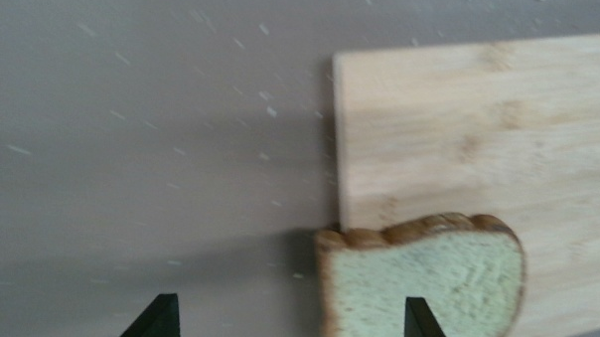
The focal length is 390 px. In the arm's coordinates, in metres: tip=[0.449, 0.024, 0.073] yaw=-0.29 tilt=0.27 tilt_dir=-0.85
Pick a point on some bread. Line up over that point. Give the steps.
Bread: at (455, 260)
Spot straight below the gripper: (270, 226)
Offset right in the picture ≈ 0.112 m
Offset up in the picture ≈ -0.023 m
Picture right, in the arm's axes = (cos(yaw), sin(yaw)) = (cos(-0.29), sin(-0.29)) = (0.958, -0.286)
Picture up, in the arm's axes = (-sin(yaw), cos(yaw)) = (0.286, 0.958)
Move = offset right * picture right + offset up * picture up = 0.112 * (0.958, -0.286) + (-0.023) * (0.286, 0.958) = (0.101, -0.054) m
Target = tip + move = (0.449, 0.024) + (0.101, -0.054) = (0.550, -0.030) m
Length of the move = sqrt(0.101^2 + (-0.054)^2) = 0.115 m
Already lined up (within 0.02 m)? 0.115 >= 0.02, so no
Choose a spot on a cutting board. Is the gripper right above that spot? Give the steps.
Cutting board: at (515, 131)
Spot straight below the gripper: (270, 226)
Offset right in the picture ≈ 0.158 m
Offset up in the picture ≈ 0.055 m
Picture right, in the arm's axes = (cos(yaw), sin(yaw)) = (cos(-0.29), sin(-0.29)) = (0.958, -0.286)
Picture up, in the arm's axes = (-sin(yaw), cos(yaw)) = (0.286, 0.958)
Move = offset right * picture right + offset up * picture up = 0.158 * (0.958, -0.286) + 0.055 * (0.286, 0.958) = (0.167, 0.008) m
Target = tip + move = (0.449, 0.024) + (0.167, 0.008) = (0.616, 0.032) m
Length of the move = sqrt(0.167^2 + 0.008^2) = 0.167 m
Lined up (within 0.02 m)? 0.167 >= 0.02, so no
